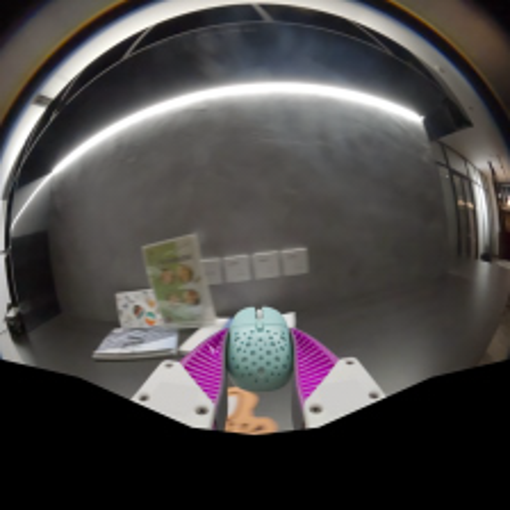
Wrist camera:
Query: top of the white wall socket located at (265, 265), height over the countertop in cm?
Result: about 22.3 cm
